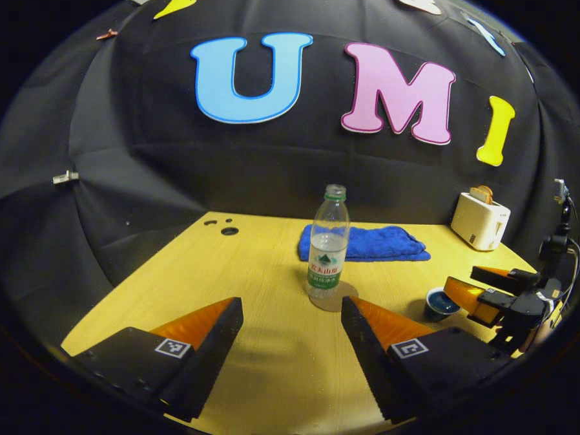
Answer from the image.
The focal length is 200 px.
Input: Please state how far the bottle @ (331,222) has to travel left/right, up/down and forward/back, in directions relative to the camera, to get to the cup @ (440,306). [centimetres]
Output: 19.4 centimeters right / 16.6 centimeters down / 7.1 centimeters back
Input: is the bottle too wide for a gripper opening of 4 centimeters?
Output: yep
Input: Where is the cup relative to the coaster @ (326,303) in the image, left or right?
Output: right
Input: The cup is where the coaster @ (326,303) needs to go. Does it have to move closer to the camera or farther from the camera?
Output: closer
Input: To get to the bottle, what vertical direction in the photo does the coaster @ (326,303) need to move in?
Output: up
